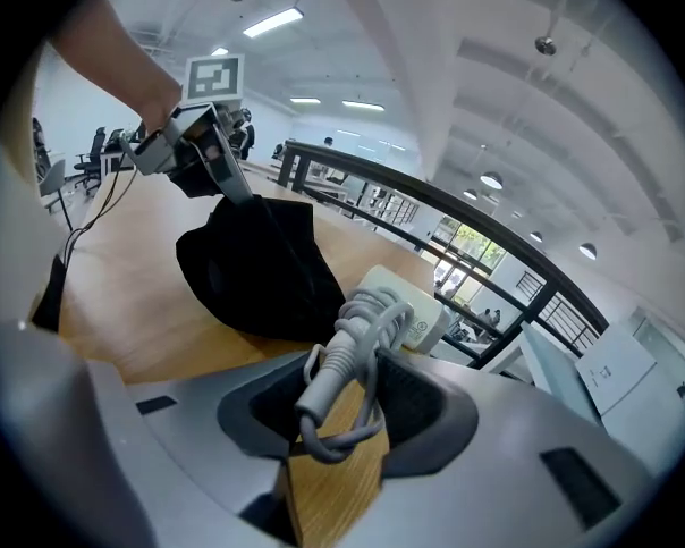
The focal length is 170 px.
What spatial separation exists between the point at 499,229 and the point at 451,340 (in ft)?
1.92

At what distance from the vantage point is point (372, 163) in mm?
674

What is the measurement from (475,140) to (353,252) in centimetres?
539.8

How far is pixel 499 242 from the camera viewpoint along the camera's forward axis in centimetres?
51.9

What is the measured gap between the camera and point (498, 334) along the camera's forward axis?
0.65m

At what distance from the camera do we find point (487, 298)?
506.1 centimetres

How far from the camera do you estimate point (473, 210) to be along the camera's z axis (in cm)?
54.1

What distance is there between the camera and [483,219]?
52.8 cm

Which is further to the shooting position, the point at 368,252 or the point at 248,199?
the point at 368,252

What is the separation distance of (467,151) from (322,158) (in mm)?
5465

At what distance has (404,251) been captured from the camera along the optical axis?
588 millimetres

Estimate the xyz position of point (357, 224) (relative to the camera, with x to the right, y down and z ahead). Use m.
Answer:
(0.062, -0.203, 0.677)

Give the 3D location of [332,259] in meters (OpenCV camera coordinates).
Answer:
(-0.020, -0.030, 0.347)

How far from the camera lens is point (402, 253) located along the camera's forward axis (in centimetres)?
55.7

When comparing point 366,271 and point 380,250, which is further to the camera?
point 380,250

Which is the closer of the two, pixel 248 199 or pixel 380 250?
pixel 248 199

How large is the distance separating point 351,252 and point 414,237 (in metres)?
0.45
